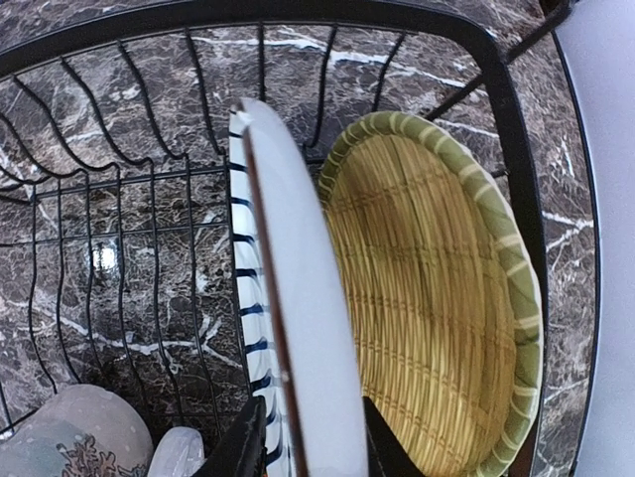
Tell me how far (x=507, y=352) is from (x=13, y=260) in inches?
13.35

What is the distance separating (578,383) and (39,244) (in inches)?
21.44

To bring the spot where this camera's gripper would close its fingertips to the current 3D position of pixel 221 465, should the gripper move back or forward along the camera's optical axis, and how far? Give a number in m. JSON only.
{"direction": "back", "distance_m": 0.035}

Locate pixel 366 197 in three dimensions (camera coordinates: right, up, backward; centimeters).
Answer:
(2.9, 2.1, -16.8)

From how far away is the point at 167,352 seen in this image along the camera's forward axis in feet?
0.753

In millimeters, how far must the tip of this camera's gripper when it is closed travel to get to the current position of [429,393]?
70

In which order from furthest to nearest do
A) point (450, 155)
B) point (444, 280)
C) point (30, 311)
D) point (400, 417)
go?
point (30, 311) > point (400, 417) > point (444, 280) > point (450, 155)

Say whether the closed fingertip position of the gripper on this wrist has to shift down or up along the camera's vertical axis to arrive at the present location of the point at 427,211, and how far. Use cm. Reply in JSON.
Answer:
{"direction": "up", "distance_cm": 6.3}

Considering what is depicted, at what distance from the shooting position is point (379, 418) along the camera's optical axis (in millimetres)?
77

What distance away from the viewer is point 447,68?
265 mm

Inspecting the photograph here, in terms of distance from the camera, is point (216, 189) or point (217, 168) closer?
point (217, 168)

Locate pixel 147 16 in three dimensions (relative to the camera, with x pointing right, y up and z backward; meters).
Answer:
(-0.055, 0.076, -0.090)

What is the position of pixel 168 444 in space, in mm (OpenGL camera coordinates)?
(-78, -114, -155)

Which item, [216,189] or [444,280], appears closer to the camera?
[444,280]

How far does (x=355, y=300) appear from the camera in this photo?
0.658ft

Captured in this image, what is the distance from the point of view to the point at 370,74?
10.07 inches

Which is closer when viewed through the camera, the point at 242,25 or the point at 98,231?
the point at 242,25

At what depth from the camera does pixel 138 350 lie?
22.7cm

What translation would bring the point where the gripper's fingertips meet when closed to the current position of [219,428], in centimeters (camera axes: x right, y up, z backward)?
(-6.9, -9.5, -13.7)

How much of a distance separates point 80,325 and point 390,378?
231 mm

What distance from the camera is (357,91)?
9.99 inches

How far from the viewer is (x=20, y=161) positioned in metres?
0.220

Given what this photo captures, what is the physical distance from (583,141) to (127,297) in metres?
0.472

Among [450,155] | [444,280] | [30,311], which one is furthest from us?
[30,311]

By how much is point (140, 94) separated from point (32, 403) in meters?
0.289

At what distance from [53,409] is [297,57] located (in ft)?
1.024

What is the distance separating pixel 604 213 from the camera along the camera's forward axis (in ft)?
0.926
